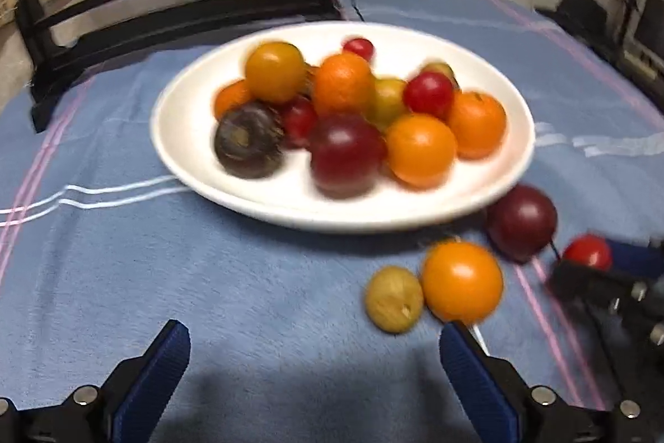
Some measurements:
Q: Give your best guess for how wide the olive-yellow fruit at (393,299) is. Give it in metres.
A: 0.024
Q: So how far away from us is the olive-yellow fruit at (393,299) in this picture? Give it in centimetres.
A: 13.1
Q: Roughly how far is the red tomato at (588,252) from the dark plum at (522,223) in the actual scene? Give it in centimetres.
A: 3.9
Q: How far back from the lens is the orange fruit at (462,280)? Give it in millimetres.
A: 127
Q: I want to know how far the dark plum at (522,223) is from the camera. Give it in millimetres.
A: 141
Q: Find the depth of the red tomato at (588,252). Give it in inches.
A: 5.0
